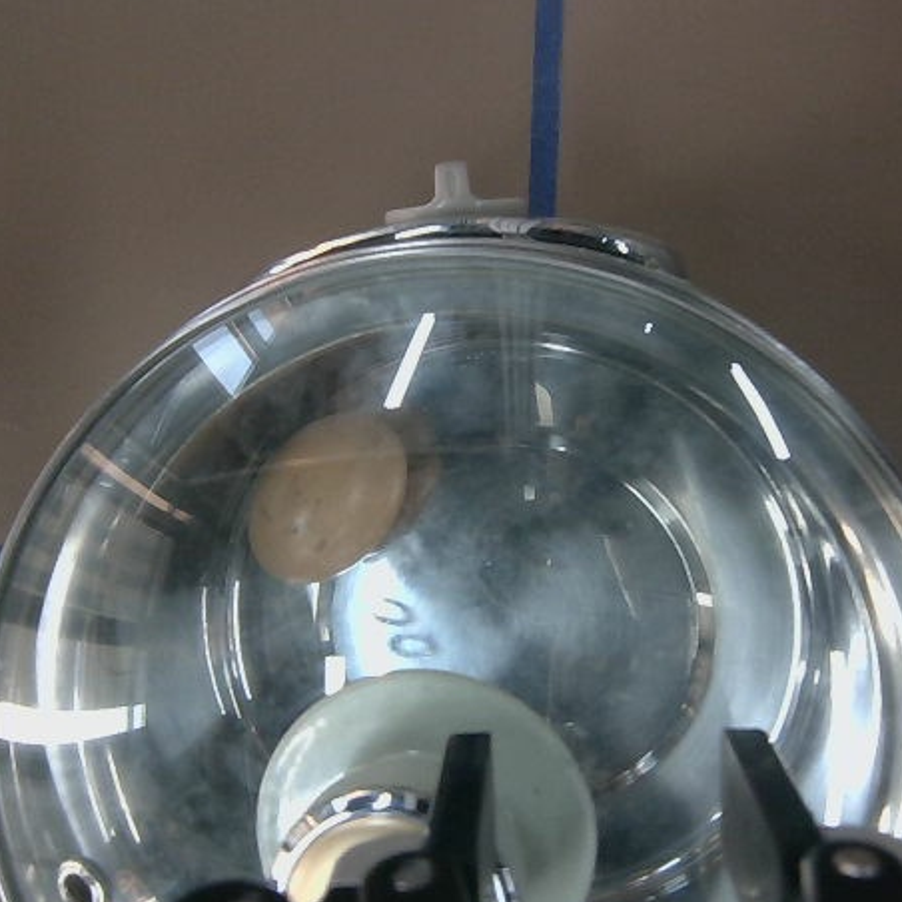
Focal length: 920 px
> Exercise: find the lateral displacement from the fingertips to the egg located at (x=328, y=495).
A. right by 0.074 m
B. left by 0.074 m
B
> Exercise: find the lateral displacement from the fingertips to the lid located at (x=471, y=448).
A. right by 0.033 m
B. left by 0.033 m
B
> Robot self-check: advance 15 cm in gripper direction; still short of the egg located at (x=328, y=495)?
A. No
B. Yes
A
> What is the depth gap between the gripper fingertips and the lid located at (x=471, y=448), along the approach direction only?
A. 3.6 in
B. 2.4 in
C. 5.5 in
C
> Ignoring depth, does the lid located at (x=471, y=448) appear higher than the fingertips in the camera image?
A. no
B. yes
B
